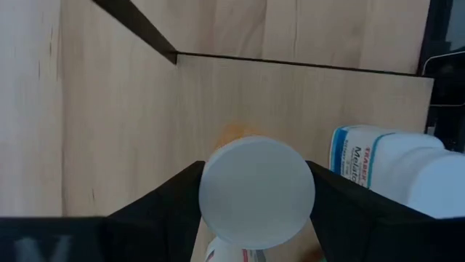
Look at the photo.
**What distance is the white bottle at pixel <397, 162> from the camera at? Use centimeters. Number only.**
11.4

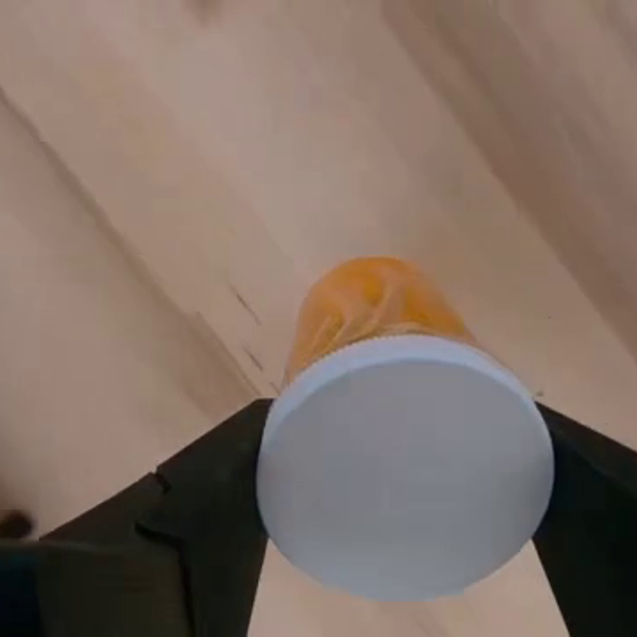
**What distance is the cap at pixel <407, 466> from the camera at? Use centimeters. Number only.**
8.3

